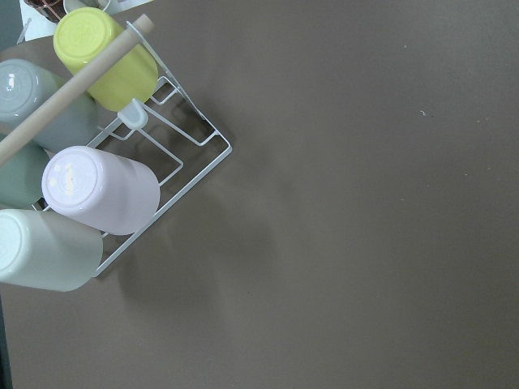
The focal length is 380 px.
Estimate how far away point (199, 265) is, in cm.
43.3
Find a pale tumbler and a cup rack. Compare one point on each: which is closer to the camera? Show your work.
Pale tumbler: at (107, 190), depth ≈ 29.6 cm
Cup rack: at (212, 147), depth ≈ 45.7 cm
Depths: 29.6 < 45.7
Answer: pale tumbler
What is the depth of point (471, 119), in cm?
42.6
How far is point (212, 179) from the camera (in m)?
0.45
